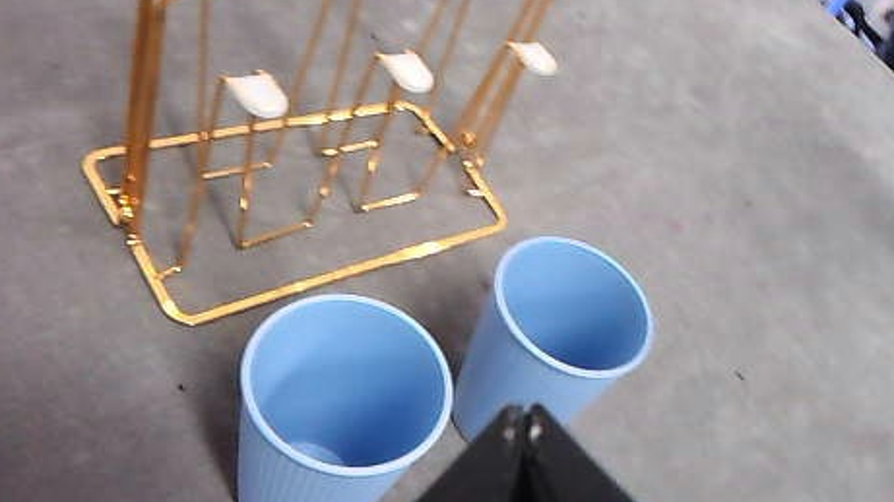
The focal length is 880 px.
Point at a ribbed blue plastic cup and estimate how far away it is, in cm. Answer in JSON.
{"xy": [346, 382], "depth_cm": 40.8}
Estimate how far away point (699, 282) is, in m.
0.636
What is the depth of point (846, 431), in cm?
59.1
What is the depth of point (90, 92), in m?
0.532
